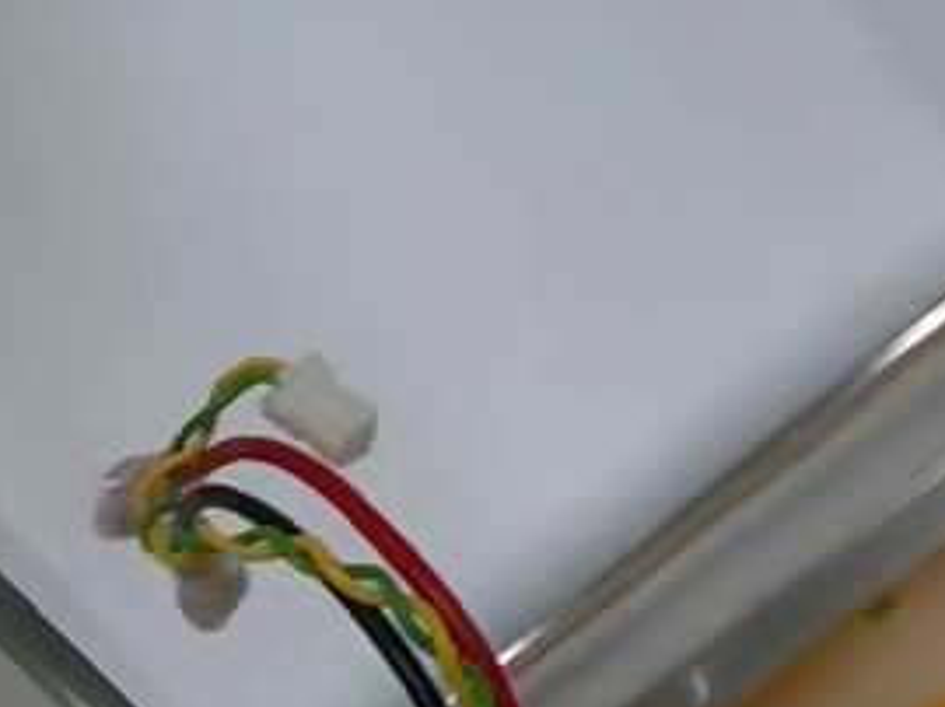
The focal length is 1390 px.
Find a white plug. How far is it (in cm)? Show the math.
Pixel: (309, 397)
Endpoints: (281, 375), (363, 451)
Size in pixels = sqrt((363 - 281)^2 + (451 - 375)^2) = 112 px
Actual size: about 2.1 cm
Depth = focal length * actual size / size in pixels = 1390 * 2.1 / 112 = 26.1 cm
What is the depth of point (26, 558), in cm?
26.6
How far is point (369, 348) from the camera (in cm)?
25.5
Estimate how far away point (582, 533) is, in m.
0.264
